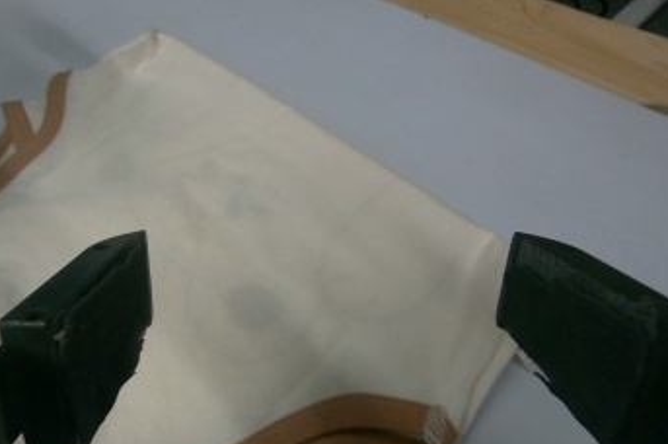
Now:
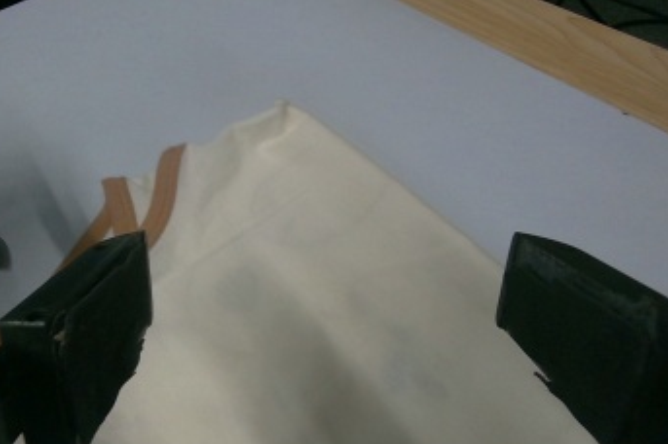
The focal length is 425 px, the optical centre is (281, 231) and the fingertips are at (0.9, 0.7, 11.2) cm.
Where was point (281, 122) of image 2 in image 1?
[153, 47]
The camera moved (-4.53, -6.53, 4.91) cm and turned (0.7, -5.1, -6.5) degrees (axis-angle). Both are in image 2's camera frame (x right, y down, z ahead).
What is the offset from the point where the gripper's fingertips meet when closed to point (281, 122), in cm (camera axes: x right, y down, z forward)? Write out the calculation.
In image 1: (153, 47)
Lens distortion: small
Corrected for the turn = (153, 47) rotated by (-0.7, 5.1, 6.5) degrees = (214, 46)
Parallax in y = 46 - 122 = -76 px
Pixels from centre = 46 - 231 = -185 px
Depth = (focal length * move down - pixels from centre * move ahead) / parallax = (425 * (-6.53) - (-185) * 4.91) / (-76) = (-2775.25 - (-908.35)) / (-76) = -1866.9 / (-76) = 24.6 cm
Right of the camera = (x - centre x) * depth / focal length = (281 - 281) * 24.6 / 425 = 0.0 cm
Down from the camera = (y - centre y) * depth / focal length = (122 - 231) * 24.6 / 425 = -6.3 cm
From the fingertips = (right, down, depth) - fingertips = (0.0, -6.3, 24.6) - (0.9, 0.7, 11.2) = (-0.9, -7.0, 13.4) cm
Is that point where the fingertips would close? no
